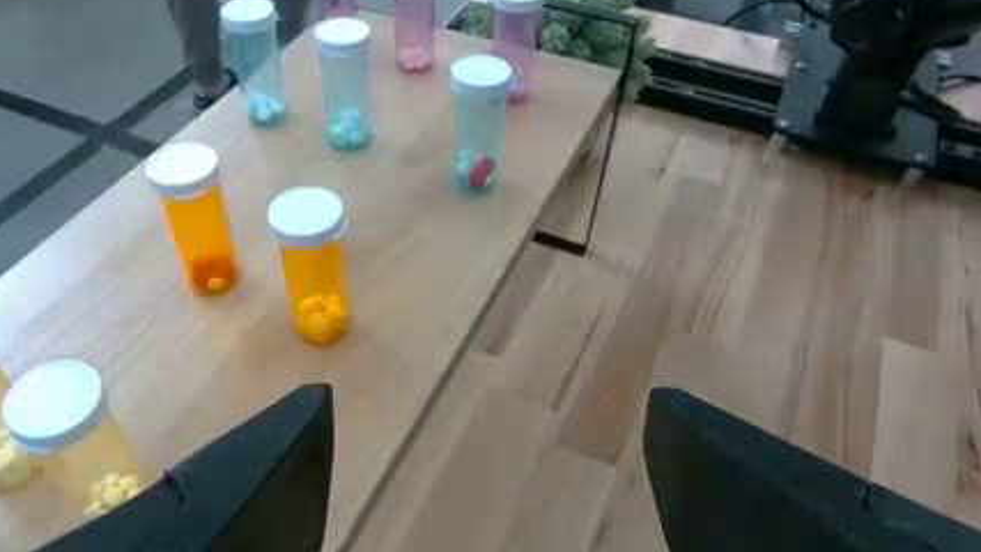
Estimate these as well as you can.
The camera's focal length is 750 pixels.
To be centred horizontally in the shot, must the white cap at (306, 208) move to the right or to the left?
Right.
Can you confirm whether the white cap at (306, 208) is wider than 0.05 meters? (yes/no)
No.
